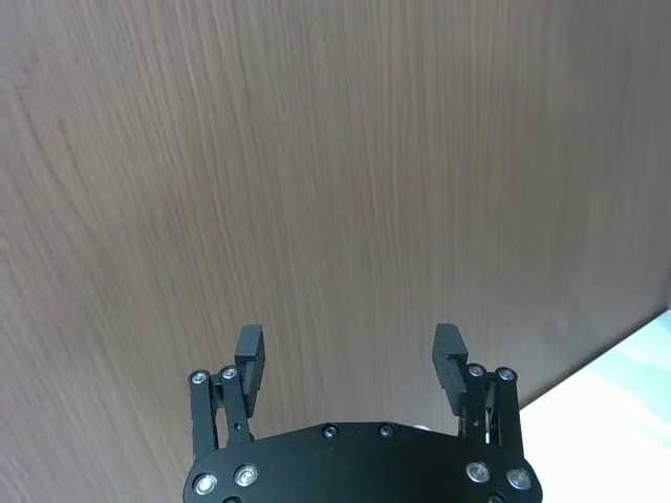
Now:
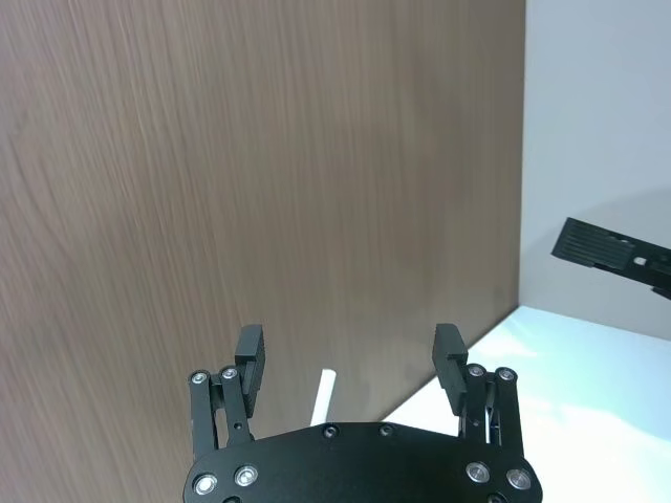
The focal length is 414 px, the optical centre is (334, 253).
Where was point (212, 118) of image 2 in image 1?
[286, 60]
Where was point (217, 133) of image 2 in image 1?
[292, 81]
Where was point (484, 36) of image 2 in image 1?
out of view
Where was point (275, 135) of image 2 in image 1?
[370, 84]
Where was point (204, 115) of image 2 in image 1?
[276, 56]
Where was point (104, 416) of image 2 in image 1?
[148, 427]
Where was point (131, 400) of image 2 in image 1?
[180, 411]
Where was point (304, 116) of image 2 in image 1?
[412, 57]
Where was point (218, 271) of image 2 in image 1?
[288, 263]
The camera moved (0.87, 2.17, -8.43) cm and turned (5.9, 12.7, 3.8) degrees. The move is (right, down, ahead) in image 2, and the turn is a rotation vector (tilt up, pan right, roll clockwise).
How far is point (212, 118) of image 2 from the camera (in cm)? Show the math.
Same point in image 1: (286, 60)
Lens distortion: small
Without the rotation = (286, 60) rotated by (-5.9, -12.7, -3.8) degrees = (181, 108)
Parallax in x = 181 − 212 = -31 px
Pixels from centre = 181 − 334 = -153 px
Depth = (focal length × move right − pixels from centre × move ahead) ÷ parallax = (414 × 0.87 − (-153) × (-8.43)) ÷ (-31) = (360.18 − 1289.79) ÷ (-31) = -929.61 ÷ (-31) = 30.0 cm
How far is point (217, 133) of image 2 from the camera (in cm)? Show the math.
Same point in image 1: (292, 81)
Lens distortion: small
Without the rotation = (292, 81) rotated by (-5.9, -12.7, -3.8) degrees = (189, 128)
Parallax in x = 189 − 217 = -28 px
Pixels from centre = 189 − 334 = -145 px
Depth = (focal length × move right − pixels from centre × move ahead) ÷ parallax = (414 × 0.87 − (-145) × (-8.43)) ÷ (-28) = (360.18 − 1222.35) ÷ (-28) = -862.17 ÷ (-28) = 30.8 cm
